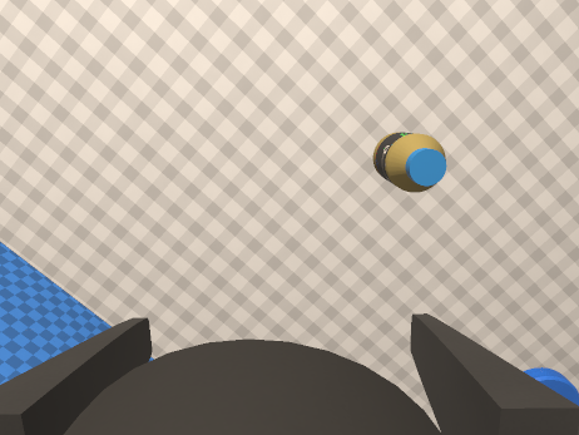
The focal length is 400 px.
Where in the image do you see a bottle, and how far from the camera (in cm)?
(410, 161), 32.2 cm

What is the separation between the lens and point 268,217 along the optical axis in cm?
44.4

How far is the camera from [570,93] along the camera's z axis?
1.328 feet

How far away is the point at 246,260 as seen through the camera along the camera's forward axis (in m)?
0.456

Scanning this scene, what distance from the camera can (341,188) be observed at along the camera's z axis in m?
0.434

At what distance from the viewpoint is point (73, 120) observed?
0.427 metres

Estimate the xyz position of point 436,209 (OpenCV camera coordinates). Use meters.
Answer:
(0.164, -0.008, 0.436)

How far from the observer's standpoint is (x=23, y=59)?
16.31 inches

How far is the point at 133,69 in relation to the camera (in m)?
0.413

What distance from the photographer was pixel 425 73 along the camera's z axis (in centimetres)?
40.5

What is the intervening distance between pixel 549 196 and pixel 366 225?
0.202 meters

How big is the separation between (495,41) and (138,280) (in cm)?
46.1

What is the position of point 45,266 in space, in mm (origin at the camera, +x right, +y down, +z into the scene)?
(-280, 57, 465)

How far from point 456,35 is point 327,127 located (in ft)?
0.508
